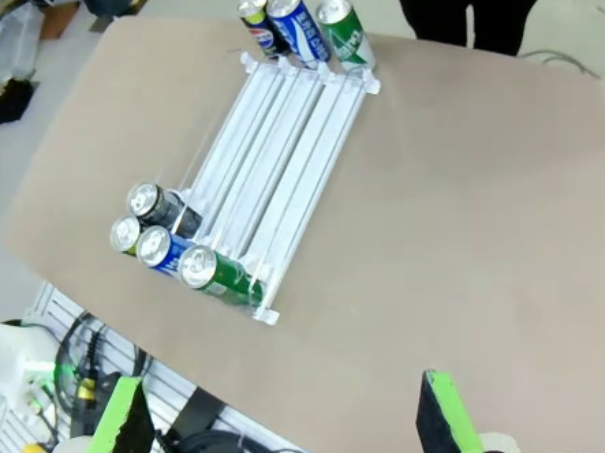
Tell me the distance from the camera to point column 542, row 254. Answer in millimeters.
546 mm
Between point column 381, row 19 and point column 276, row 399, what's closest to the camera?
point column 276, row 399
How far away does point column 275, row 179 sit from the point where this was shot, in millimeters?
717 mm
Tell me the distance from the viewpoint to point column 557, row 27. Answer in millimeters.
1584 mm
So how far away from us is point column 27, row 239 in this picture, in millimeters?
925 mm
Compute the depth of point column 402, row 201 in camera coordinates. Answer in millimeters.
638 mm
Distance of point column 402, row 201 relative to point column 557, row 27, in millimeters?
1440 mm
